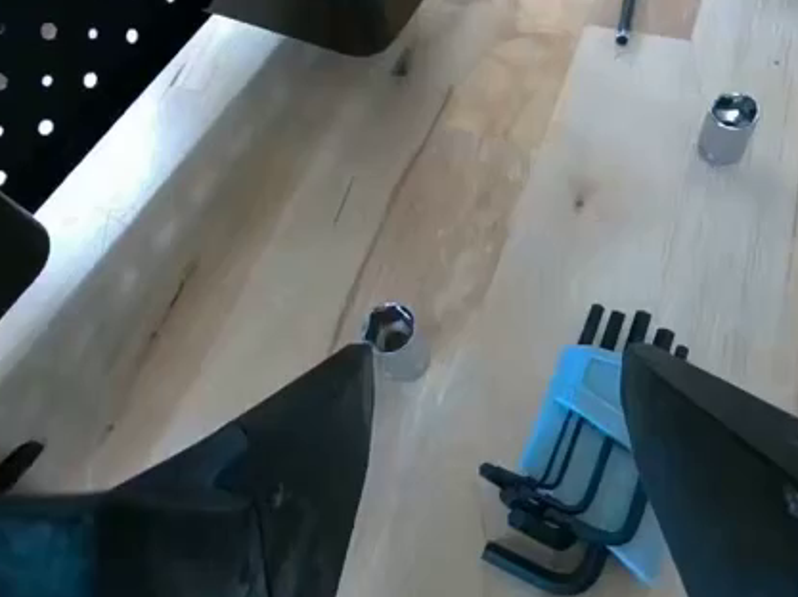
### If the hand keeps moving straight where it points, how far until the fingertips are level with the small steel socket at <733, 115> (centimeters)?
About 11.9 centimeters, forward only.

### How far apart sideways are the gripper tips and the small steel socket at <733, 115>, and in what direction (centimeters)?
Close to 8.6 centimeters to the right.

